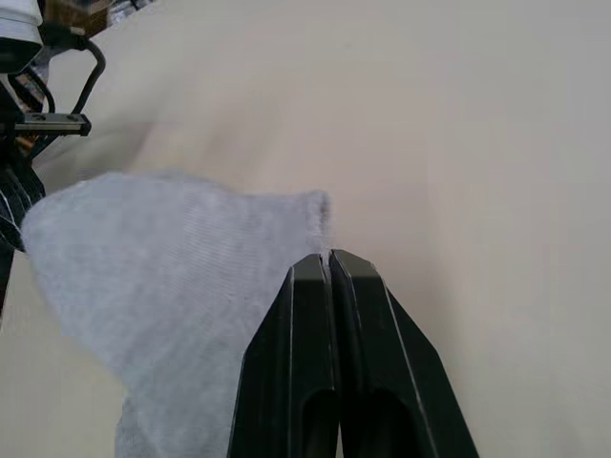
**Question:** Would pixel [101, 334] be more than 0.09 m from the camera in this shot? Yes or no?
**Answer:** Yes

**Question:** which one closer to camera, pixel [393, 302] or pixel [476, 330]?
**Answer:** pixel [393, 302]

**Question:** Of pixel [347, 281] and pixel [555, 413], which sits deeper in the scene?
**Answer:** pixel [555, 413]

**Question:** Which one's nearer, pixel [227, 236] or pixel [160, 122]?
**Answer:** pixel [227, 236]

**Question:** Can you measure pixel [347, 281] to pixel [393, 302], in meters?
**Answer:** 0.010

